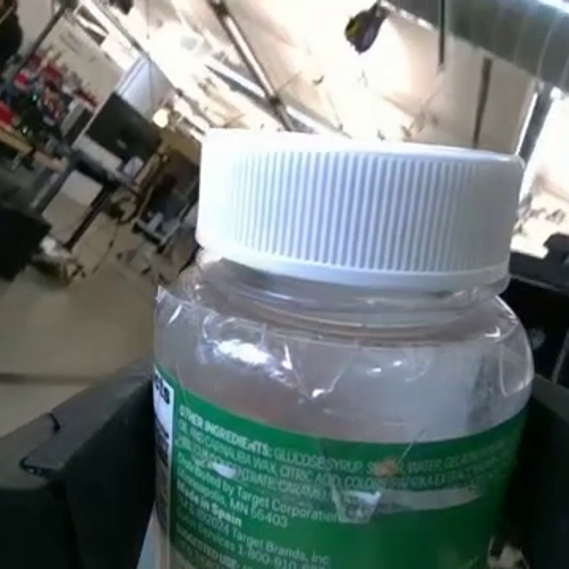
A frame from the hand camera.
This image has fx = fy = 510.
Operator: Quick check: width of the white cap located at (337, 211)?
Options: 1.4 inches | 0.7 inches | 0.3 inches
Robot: 0.7 inches
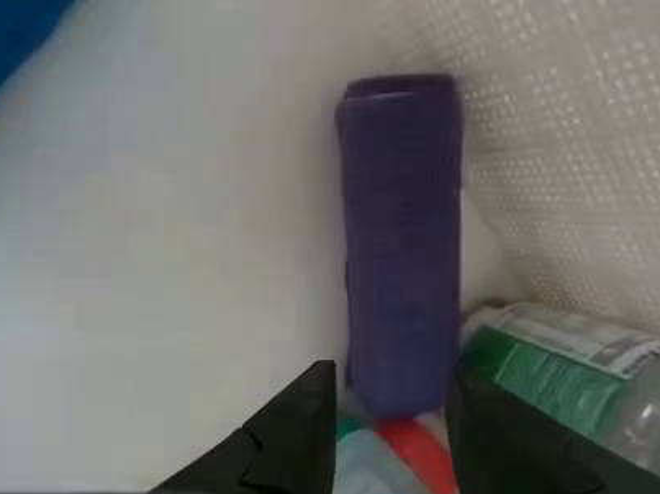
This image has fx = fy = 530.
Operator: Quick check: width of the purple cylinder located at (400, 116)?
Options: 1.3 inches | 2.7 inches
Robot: 1.3 inches
